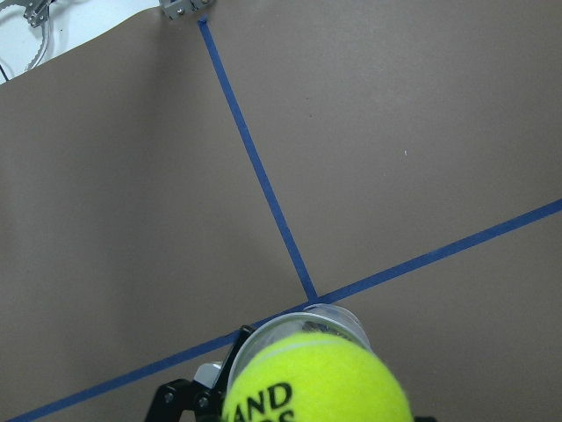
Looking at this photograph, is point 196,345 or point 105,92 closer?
point 196,345

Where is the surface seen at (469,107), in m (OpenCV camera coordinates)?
(0.192, -0.104, 0.413)

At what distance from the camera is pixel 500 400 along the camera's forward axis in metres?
0.359

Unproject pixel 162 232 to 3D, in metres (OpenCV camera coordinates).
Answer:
(-0.130, 0.025, 0.443)

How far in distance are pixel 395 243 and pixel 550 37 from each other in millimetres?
267

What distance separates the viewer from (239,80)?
462 mm

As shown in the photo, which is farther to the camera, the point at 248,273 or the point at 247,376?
the point at 248,273

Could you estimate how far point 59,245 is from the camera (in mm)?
460

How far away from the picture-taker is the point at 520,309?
1.214ft

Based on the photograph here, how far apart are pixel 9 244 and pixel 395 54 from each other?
0.488m

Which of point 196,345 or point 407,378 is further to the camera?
point 196,345

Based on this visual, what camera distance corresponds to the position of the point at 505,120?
1.329 feet

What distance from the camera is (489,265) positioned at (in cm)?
38.1

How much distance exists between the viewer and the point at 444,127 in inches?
16.28

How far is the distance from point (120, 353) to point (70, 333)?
0.208 ft

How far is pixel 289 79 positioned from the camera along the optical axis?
45.2 cm

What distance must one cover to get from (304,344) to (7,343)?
449mm

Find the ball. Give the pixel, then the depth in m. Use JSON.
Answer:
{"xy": [317, 381], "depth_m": 0.124}
